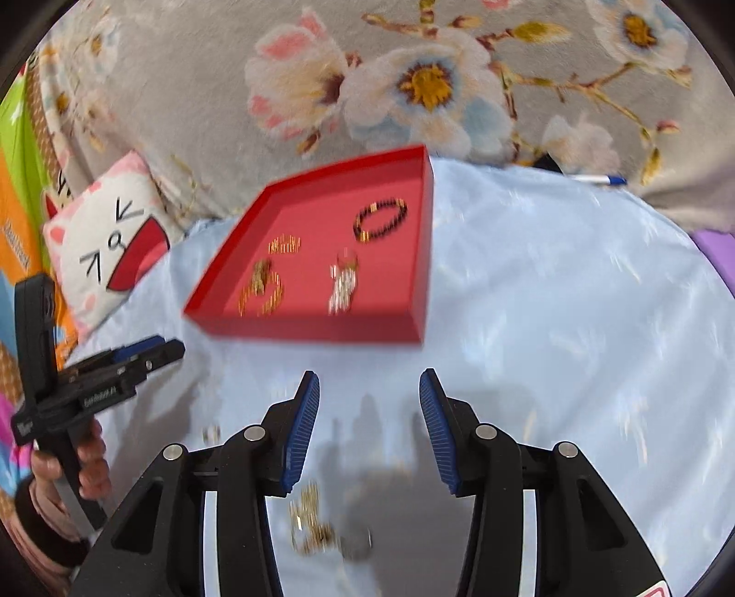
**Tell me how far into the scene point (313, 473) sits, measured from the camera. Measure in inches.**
6.4

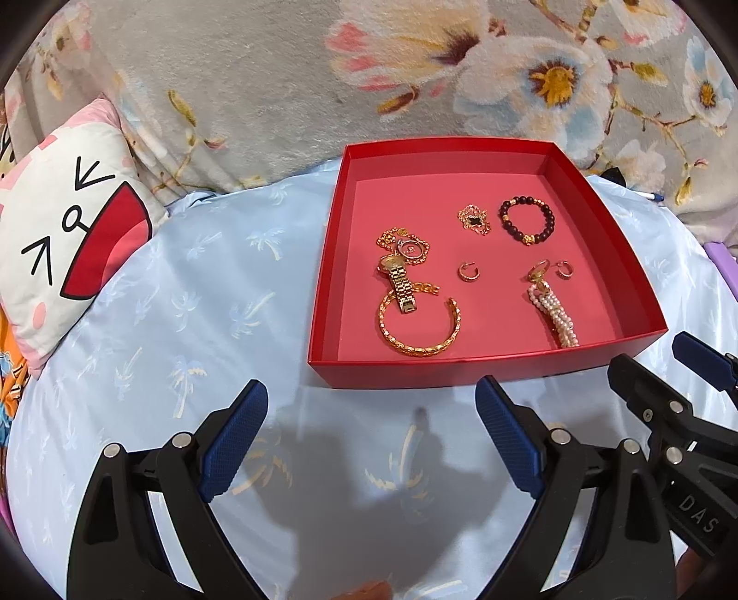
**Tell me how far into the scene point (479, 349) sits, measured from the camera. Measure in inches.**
7.3

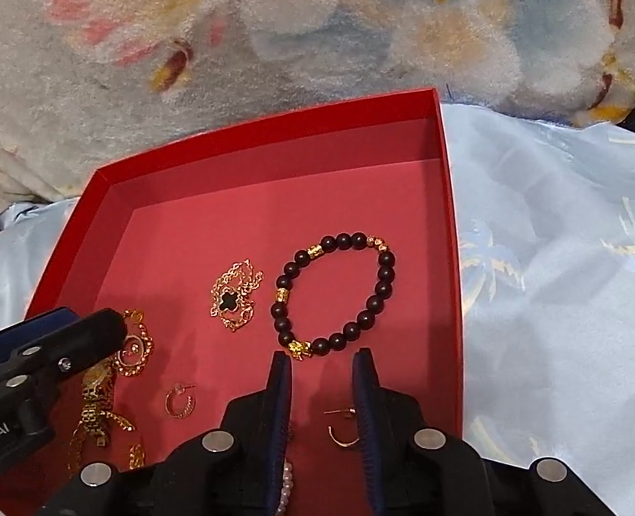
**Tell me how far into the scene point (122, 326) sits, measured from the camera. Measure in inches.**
6.1

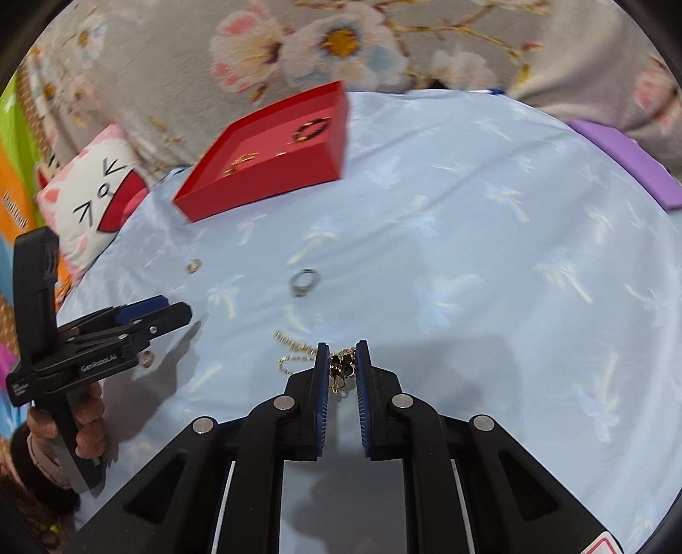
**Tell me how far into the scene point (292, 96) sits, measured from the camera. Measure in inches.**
15.0

